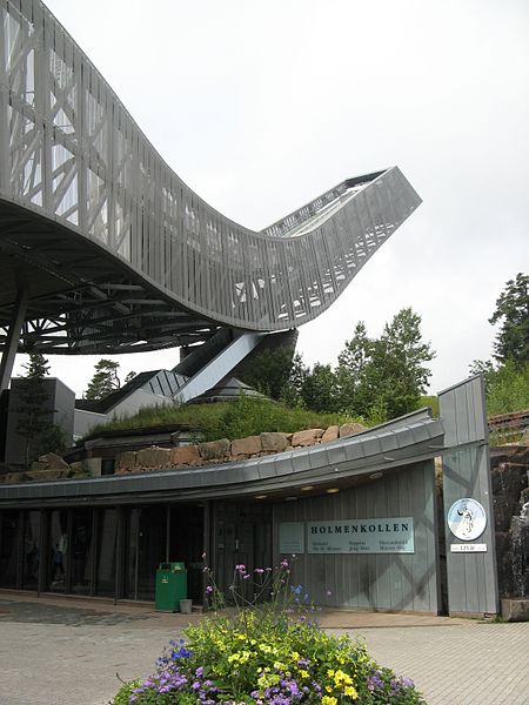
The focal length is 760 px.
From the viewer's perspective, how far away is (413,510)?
16.5 m

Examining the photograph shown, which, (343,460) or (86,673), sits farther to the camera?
(343,460)

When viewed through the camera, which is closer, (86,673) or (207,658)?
(207,658)

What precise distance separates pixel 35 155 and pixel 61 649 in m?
19.4

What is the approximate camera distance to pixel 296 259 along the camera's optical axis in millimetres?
59531

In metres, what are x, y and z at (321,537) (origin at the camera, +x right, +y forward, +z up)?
(1.36, 18.14, -4.42)

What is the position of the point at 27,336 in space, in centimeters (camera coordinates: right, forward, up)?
(-1630, 5228, 109)

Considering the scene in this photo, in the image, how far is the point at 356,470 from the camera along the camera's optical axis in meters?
15.9

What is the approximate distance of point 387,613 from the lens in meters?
16.4

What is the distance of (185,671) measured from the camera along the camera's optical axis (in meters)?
5.85

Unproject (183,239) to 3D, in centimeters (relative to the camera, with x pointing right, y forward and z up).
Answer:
(-443, 4184, 625)

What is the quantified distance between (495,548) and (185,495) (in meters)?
7.38

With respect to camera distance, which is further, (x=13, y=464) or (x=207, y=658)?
(x=13, y=464)

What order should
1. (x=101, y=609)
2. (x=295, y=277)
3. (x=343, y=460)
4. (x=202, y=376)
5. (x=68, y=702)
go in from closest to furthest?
1. (x=68, y=702)
2. (x=343, y=460)
3. (x=101, y=609)
4. (x=202, y=376)
5. (x=295, y=277)

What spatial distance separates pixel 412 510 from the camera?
16516 mm

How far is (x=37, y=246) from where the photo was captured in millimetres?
32469

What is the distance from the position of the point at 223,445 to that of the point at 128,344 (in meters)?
40.5

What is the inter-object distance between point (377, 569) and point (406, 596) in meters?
0.90

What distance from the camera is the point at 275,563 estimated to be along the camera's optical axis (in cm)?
1900

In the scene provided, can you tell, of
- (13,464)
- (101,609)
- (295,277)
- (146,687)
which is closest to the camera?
(146,687)

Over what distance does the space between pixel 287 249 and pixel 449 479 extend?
142 feet

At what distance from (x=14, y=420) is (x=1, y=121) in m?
17.6

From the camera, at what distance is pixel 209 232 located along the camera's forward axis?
151 ft
